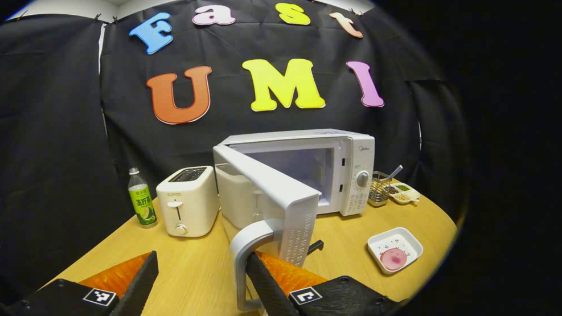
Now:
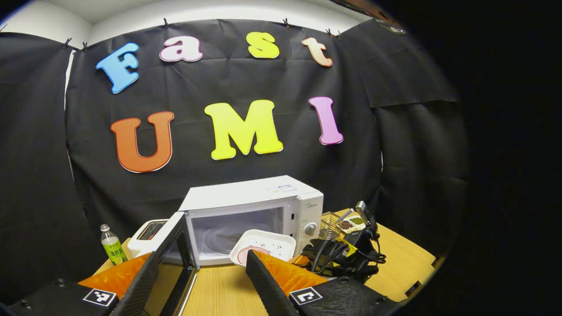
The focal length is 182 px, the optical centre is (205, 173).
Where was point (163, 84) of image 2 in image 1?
[199, 44]
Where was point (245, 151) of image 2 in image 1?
[286, 104]
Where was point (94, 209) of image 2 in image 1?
[126, 164]
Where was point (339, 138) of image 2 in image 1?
[380, 102]
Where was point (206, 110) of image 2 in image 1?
[244, 64]
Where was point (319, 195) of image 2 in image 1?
[371, 139]
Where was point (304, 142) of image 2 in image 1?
[346, 101]
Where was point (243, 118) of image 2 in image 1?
[282, 73]
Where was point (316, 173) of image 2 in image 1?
hidden
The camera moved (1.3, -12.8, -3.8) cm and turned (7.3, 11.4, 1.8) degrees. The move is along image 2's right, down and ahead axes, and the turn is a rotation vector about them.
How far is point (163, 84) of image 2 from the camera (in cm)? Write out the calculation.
In image 1: (199, 44)
Lens distortion: too large to triangulate
Estimated depth ≈ 75.0 cm
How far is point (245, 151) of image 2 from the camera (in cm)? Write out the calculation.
In image 1: (286, 104)
Lens distortion: too large to triangulate
Estimated depth ≈ 79.6 cm
